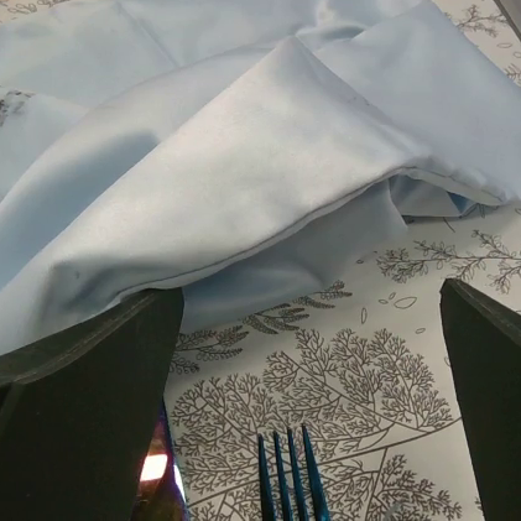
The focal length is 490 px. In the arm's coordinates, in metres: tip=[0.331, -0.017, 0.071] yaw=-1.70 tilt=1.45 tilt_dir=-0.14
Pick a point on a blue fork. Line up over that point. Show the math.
Blue fork: at (317, 490)
Spot straight below the gripper: (292, 356)
Gap right in the picture: about 0.010 m
Gap up in the picture: about -0.049 m
Picture right, in the arm's axes = (cos(yaw), sin(yaw)) = (cos(-1.70), sin(-1.70)) = (-0.129, -0.992)
Picture up, in the arm's axes = (-sin(yaw), cos(yaw)) = (0.992, -0.129)
Move = gap right * picture right + gap up * picture up = 0.010 * (-0.129, -0.992) + (-0.049) * (0.992, -0.129) = (-0.050, -0.004) m
Goal = tip + move = (0.331, -0.017) + (-0.050, -0.004) = (0.281, -0.021) m
Distance to move = sqrt((-0.050)^2 + (-0.004)^2) = 0.050 m
Already lined up (within 0.02 m)? 0.050 >= 0.02, so no
